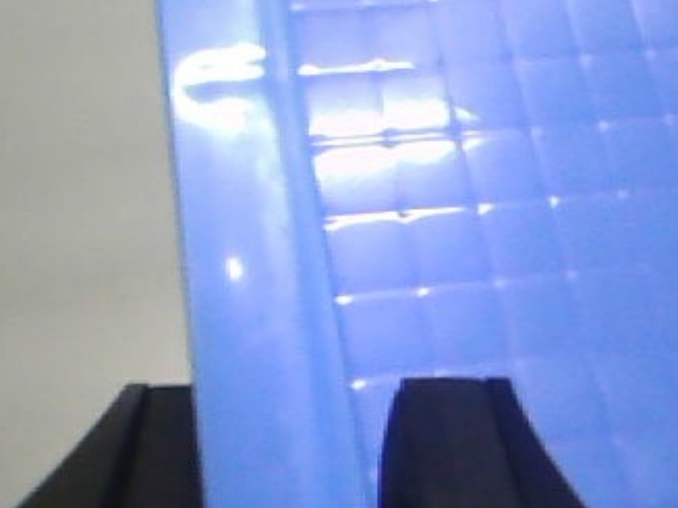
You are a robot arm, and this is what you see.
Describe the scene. A glossy blue object with a raised edge and a grid pattern fills much of the view, with bright light reflecting off it. A plain, pale beige-grey surface is on the left. Two dark gripper fingers reach in from the bottom, one on each side of the blue edge.
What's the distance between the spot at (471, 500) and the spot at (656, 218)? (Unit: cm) about 20.5cm
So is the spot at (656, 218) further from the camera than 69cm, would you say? no
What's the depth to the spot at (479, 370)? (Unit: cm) about 25.8cm
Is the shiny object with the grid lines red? No, the shiny object with the grid lines is blue.
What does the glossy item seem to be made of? Smooth, shiny plastic
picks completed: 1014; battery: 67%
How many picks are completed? 1014 picks
